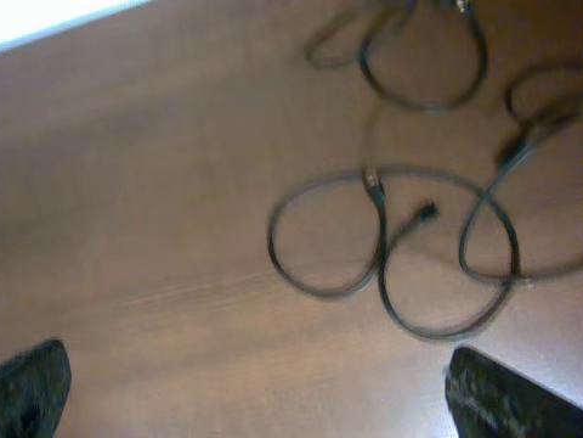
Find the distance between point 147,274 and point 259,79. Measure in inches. Roughly 10.6 inches in a straight line.
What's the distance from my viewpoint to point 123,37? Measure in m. Its depth is about 0.510 metres.
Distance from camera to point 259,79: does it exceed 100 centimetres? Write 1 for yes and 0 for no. 0
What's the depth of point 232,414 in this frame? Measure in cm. Its depth is about 40.5 centimetres.
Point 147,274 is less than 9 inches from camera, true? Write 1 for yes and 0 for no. 0
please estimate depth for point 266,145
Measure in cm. 46.7 centimetres or so.
